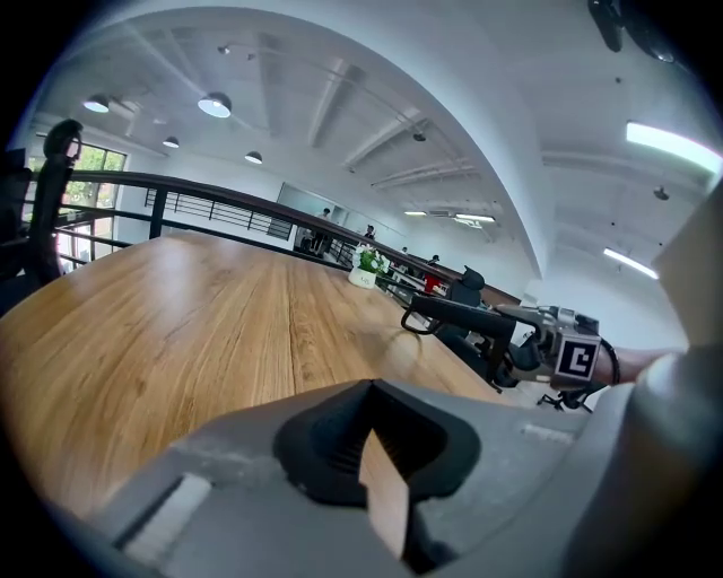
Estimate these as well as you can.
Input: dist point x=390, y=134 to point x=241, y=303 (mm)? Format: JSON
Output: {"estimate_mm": 4041}
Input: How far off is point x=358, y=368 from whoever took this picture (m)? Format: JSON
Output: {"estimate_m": 0.278}
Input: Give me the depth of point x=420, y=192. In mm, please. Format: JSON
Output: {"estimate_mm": 4507}
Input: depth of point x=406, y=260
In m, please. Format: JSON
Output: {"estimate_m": 1.197}
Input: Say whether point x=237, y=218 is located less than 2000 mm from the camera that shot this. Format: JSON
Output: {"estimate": false}
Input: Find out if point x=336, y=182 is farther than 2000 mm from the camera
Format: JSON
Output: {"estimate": true}
